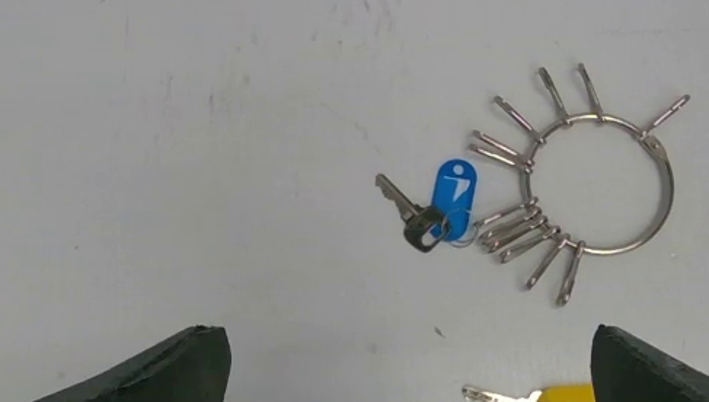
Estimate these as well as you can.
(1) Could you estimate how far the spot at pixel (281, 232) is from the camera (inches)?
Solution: 14.2 in.
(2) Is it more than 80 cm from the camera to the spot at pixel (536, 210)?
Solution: No.
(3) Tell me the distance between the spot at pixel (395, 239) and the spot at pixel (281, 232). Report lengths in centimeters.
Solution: 6.4 cm.
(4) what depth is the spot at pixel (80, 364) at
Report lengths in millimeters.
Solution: 349 mm.
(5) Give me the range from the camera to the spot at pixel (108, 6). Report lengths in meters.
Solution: 0.428 m.
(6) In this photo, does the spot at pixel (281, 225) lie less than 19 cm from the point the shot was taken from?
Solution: No.
